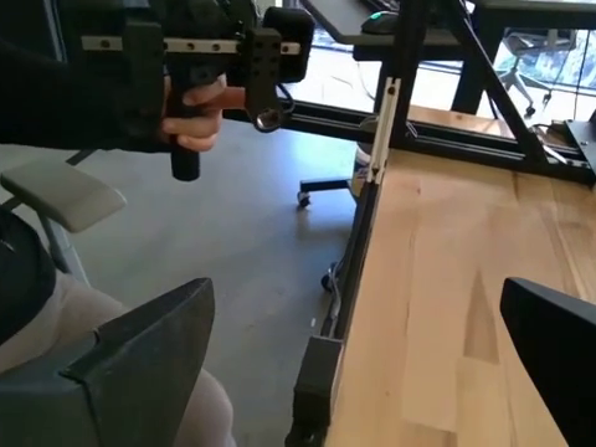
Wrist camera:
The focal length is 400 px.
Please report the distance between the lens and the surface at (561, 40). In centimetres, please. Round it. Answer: 274 cm
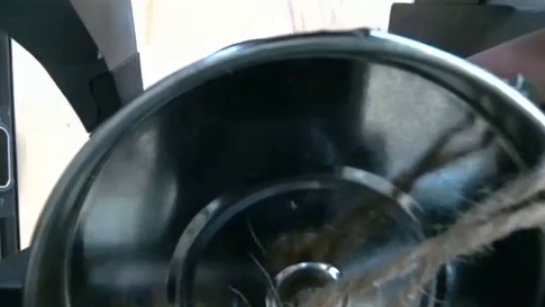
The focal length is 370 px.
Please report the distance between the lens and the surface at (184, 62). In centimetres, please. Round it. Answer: 27 cm
